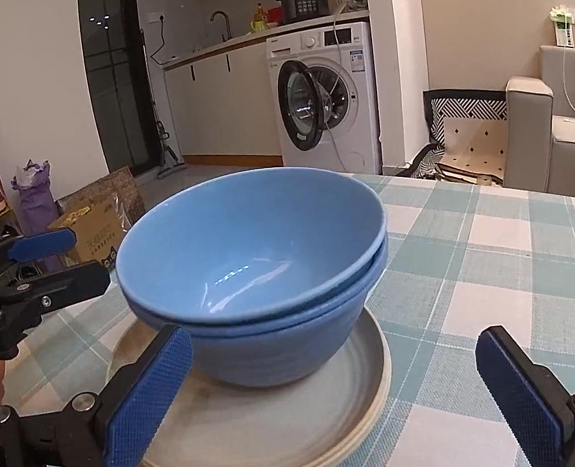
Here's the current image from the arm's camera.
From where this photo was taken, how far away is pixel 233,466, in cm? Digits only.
17.0
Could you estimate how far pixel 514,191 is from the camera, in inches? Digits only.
17.2
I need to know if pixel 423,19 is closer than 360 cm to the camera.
Yes
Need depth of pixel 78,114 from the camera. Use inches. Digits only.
59.7
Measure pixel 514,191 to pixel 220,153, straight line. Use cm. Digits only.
234.7
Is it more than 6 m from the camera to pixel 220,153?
No
